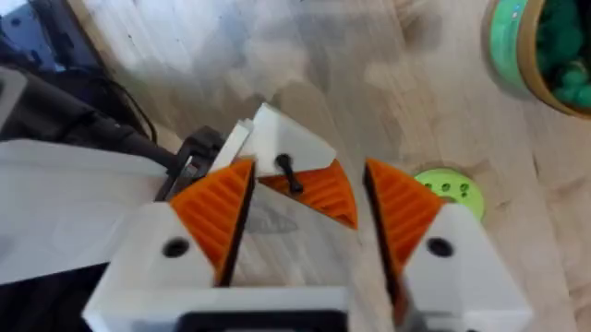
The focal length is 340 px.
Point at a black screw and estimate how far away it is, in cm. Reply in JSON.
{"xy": [288, 173], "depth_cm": 20.2}
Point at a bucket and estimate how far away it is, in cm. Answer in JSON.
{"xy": [519, 65], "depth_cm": 26.0}
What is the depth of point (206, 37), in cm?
33.9
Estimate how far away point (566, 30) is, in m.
0.266
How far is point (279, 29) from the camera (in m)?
0.333
